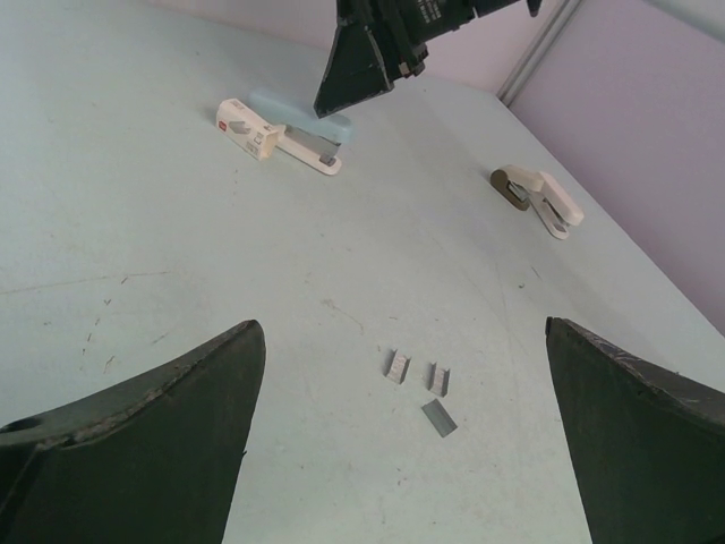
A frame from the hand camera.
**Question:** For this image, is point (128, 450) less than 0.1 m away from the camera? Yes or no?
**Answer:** yes

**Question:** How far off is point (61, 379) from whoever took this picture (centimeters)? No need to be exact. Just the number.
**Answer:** 26

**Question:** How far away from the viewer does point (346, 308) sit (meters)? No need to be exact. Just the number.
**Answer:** 0.38

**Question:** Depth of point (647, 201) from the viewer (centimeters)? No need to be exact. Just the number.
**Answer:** 77

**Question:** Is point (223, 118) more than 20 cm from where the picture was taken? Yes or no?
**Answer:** yes

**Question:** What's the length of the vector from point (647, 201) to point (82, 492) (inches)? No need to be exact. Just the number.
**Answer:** 35

